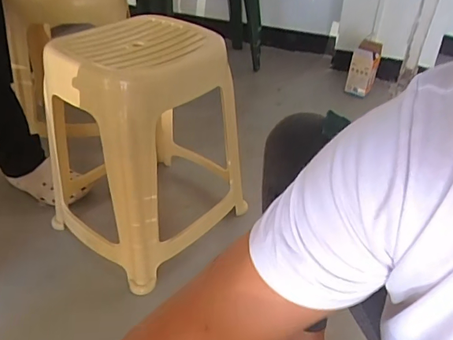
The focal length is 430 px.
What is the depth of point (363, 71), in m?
1.663
